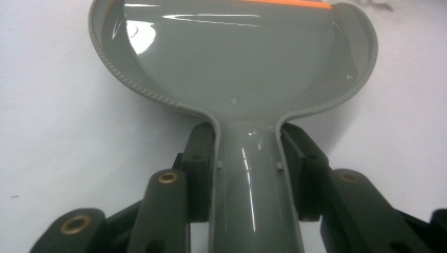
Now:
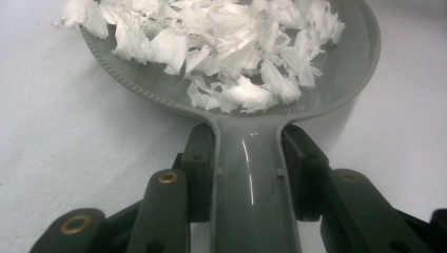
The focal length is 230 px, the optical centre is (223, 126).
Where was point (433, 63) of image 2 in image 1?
out of view
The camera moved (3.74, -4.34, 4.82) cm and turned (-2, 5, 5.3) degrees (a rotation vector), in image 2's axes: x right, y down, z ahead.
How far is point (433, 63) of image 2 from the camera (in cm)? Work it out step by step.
Same point in image 1: out of view, so can't triangulate
Estimated depth ~ 19.3 cm
